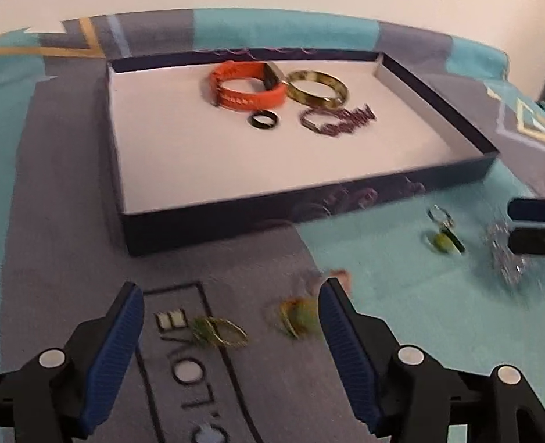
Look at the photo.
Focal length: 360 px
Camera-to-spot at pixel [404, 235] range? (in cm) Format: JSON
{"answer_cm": 22.1}
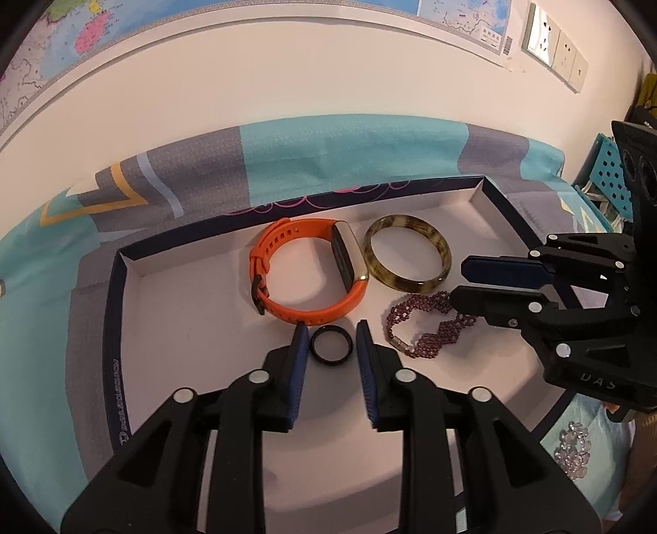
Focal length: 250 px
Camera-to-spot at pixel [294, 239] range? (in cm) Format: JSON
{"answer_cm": 16.3}
